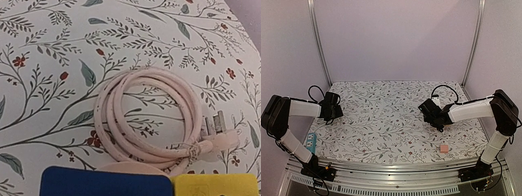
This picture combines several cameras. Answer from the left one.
pixel (239, 12) depth: 46.6 centimetres
more distant of pixel (242, 191) / pixel (131, 109): pixel (131, 109)
sensor-to-pixel (88, 92) distance: 21.1 centimetres
range to pixel (137, 90): 23.0 centimetres
pixel (37, 11) depth (from camera): 24.2 centimetres
camera-to-pixel (60, 62) distance: 21.8 centimetres
true distance pixel (239, 12) to pixel (137, 90): 38.9 centimetres
